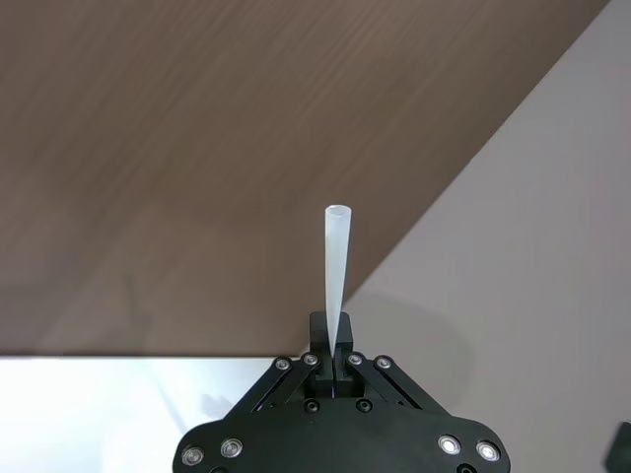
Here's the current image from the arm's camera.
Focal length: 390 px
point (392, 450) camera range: 0.111 m
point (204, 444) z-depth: 0.119 m
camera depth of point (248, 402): 0.140 m
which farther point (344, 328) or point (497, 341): point (497, 341)
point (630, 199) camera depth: 0.460 m
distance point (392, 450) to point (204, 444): 0.057 m
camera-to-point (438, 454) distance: 0.110 m
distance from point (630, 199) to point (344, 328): 0.478 m
